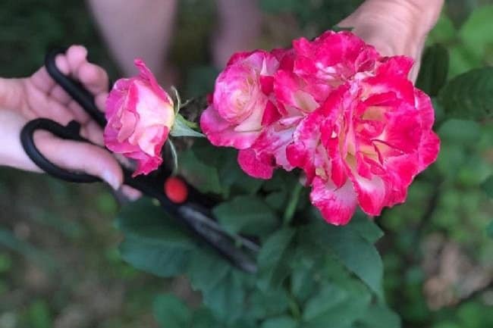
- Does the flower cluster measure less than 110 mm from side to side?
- No
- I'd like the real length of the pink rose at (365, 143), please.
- 107 mm
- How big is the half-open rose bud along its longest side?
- 73 mm
